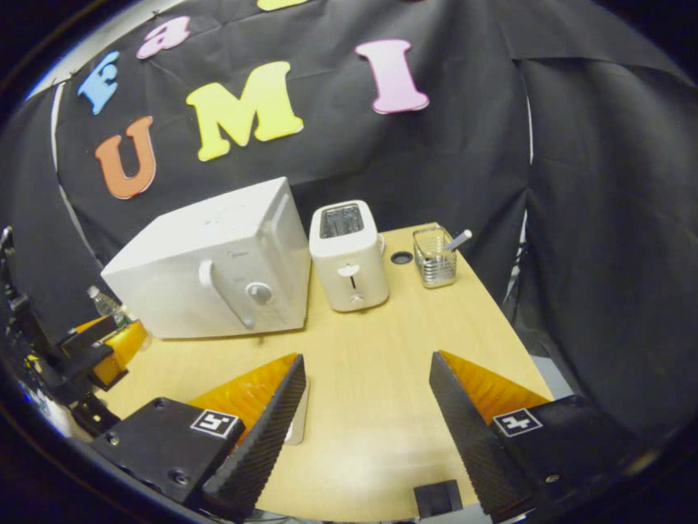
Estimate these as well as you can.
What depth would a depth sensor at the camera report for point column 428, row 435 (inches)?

Approximately 11.0in.

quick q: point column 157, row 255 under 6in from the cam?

nope

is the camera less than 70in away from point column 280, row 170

yep

